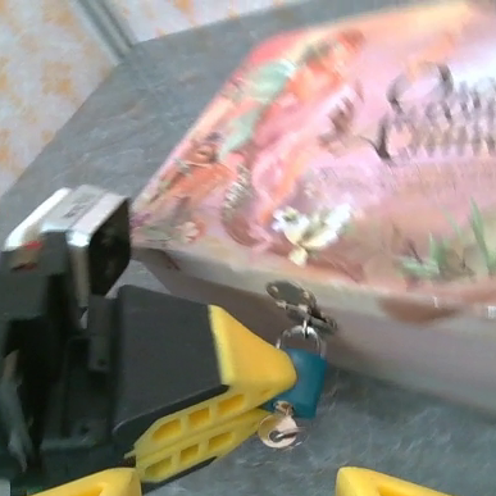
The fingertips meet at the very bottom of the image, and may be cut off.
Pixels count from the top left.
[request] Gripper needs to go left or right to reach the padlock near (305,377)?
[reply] right
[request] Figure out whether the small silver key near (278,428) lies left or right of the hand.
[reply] right
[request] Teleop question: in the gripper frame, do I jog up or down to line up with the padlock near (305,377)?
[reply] down
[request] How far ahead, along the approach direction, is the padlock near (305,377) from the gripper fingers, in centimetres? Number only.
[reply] 8.8
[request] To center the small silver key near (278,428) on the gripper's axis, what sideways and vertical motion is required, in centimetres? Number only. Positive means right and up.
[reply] [1.5, -5.1]
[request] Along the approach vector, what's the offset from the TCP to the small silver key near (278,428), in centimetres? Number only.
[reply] 7.9
